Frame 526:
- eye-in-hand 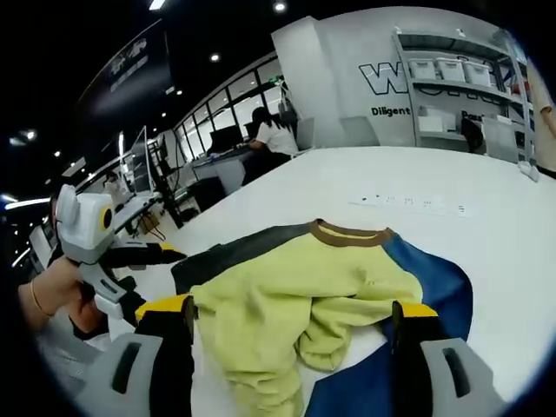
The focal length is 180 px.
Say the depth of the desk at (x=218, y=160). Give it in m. 2.21 m
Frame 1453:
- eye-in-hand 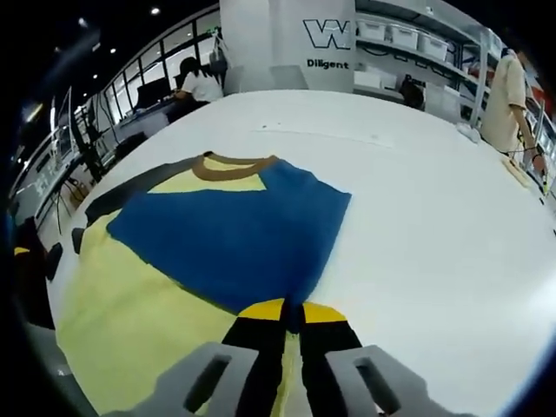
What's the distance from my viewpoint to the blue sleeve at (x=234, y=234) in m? 0.16 m
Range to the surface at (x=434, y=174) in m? 0.23 m
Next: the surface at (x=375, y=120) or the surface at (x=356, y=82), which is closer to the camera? The surface at (x=375, y=120)
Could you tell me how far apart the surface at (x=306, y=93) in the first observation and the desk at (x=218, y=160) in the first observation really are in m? 1.47 m
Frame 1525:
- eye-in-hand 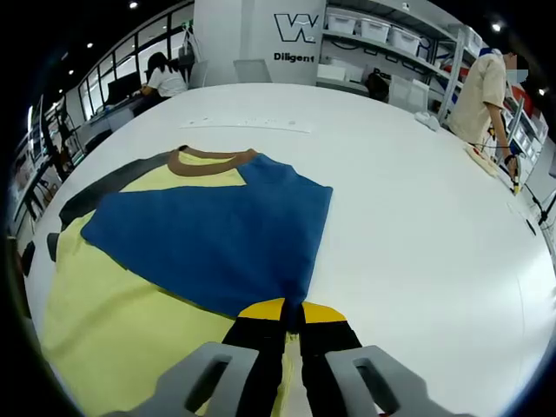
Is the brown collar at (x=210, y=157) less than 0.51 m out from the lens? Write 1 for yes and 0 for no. 1
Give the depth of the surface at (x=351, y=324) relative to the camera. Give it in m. 0.11 m
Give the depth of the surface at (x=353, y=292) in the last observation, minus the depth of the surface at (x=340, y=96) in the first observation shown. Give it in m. -1.82 m
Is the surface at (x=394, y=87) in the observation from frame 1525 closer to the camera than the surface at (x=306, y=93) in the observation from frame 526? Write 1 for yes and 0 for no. 1
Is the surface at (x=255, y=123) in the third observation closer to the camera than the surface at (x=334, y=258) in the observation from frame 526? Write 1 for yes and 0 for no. 0
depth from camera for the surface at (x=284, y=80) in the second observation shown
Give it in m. 1.44 m
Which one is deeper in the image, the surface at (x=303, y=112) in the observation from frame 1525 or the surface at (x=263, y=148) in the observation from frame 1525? The surface at (x=303, y=112) in the observation from frame 1525
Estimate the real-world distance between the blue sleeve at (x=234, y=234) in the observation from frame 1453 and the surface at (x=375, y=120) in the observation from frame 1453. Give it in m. 0.46 m
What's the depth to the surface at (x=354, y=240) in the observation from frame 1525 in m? 0.16 m
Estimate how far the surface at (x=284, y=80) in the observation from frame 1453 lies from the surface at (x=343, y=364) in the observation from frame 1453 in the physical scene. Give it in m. 1.98 m
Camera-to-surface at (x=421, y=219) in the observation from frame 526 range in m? 0.27 m
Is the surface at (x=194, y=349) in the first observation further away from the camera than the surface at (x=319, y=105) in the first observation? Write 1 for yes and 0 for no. 0
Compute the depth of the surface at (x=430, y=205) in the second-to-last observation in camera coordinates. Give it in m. 0.18 m
